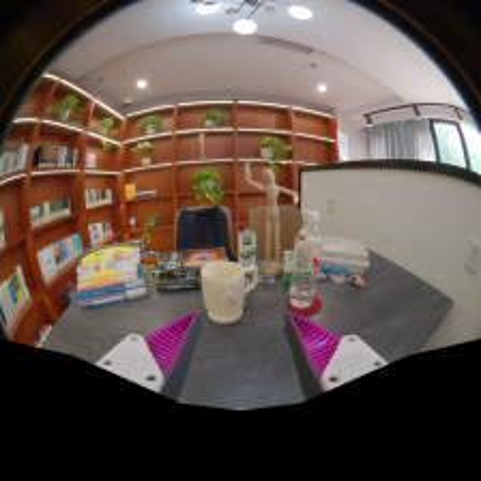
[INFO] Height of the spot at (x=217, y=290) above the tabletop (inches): 4
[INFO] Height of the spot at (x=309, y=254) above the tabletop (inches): 6
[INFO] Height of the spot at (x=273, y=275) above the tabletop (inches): 0
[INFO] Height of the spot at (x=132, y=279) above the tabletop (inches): 2
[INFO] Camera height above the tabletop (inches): 11
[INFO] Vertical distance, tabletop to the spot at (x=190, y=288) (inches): 0
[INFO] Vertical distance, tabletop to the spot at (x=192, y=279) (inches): 1
